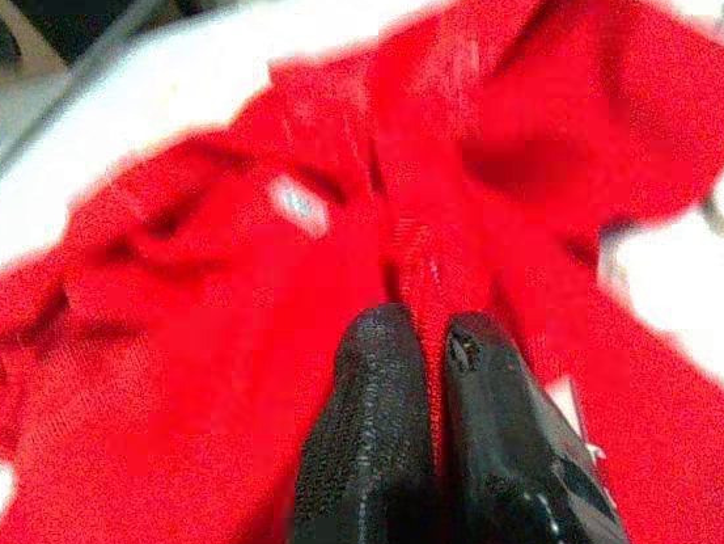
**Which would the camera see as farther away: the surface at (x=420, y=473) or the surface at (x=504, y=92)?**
surface at (x=504, y=92)

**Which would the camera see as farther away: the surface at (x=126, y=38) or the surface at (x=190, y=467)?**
surface at (x=126, y=38)

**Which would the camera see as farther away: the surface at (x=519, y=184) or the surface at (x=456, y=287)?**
surface at (x=519, y=184)

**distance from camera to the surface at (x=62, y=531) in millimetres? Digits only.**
106

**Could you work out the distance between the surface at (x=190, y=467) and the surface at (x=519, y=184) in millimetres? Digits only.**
111

